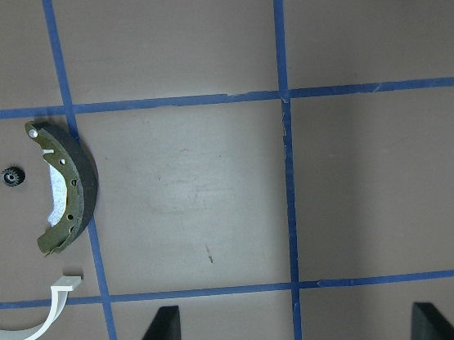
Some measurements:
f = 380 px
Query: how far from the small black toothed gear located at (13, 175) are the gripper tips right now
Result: 405 mm.
